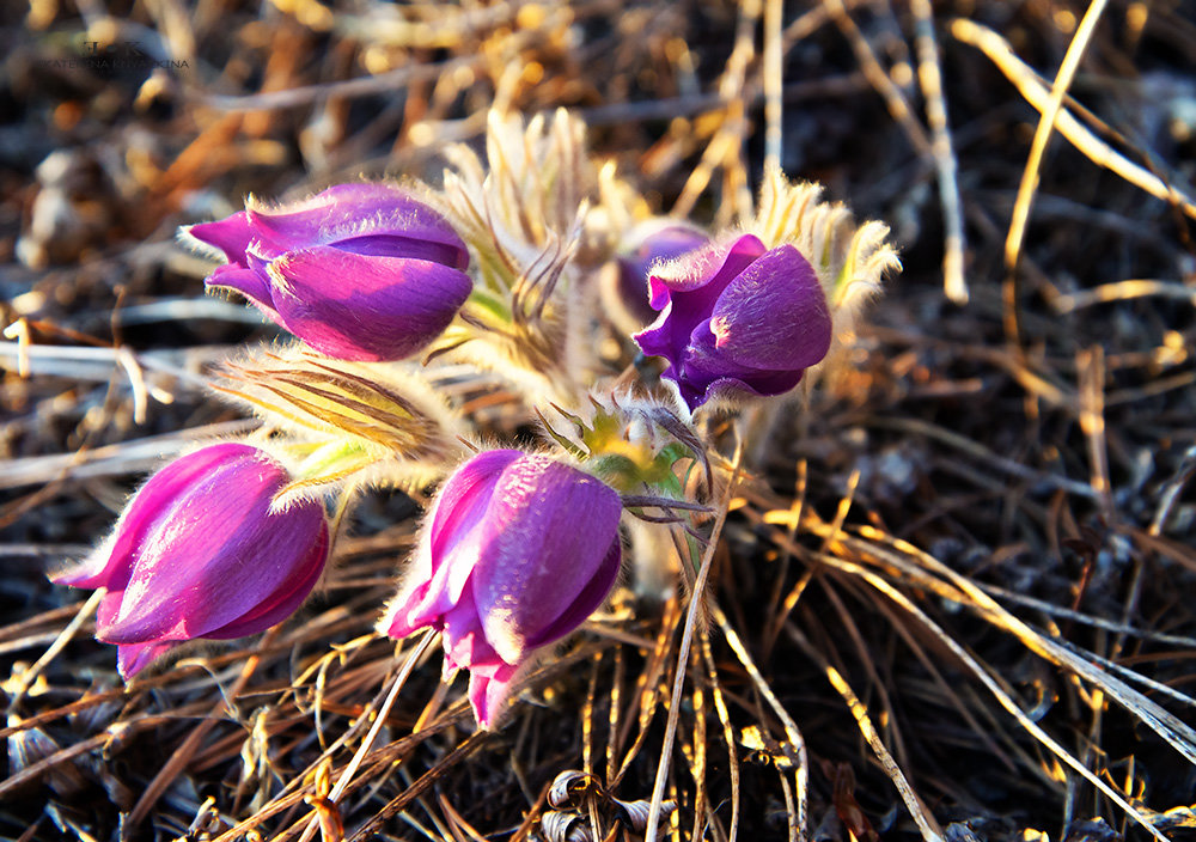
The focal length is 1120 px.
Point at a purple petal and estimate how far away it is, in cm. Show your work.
Location: (215, 555)
Opposite edges: (108, 641), (285, 479)
Apparent size = √((285 - 108)² + (641 - 479)²) = 240 px
Actual size ≈ 3.2 cm
Depth = focal length · actual size / apparent size = 1120 · 3.2 / 240 = 14.9 cm
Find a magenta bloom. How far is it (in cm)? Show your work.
Location: (347, 268)
Opposite edges: (187, 230), (471, 287)
Apparent size = √((471 - 187)² + (287 - 230)²) = 290 px
Actual size ≈ 4.0 cm
Depth = focal length · actual size / apparent size = 1120 · 4.0 / 290 = 15.4 cm
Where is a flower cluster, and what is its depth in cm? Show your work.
Location: (409, 423)
Opposite edges: (56, 579), (882, 226)
Apparent size = √((882 - 56)² + (579 - 226)²) = 898 px
Actual size ≈ 12.5 cm
Depth = focal length · actual size / apparent size = 1120 · 12.5 / 898 = 15.6 cm
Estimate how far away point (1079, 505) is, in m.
0.21
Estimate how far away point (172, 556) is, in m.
0.15
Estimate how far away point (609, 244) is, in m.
0.20
